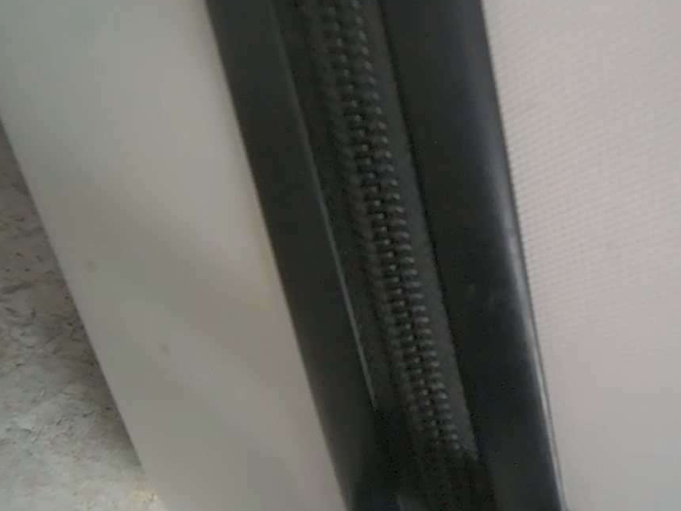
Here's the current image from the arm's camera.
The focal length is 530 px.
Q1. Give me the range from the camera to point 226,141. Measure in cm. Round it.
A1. 9 centimeters

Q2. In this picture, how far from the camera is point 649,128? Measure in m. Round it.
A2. 0.06 meters

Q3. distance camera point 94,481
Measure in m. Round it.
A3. 0.16 meters

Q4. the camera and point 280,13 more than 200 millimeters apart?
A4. no

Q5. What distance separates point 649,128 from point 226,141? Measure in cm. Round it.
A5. 6 centimeters

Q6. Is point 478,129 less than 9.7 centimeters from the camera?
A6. yes

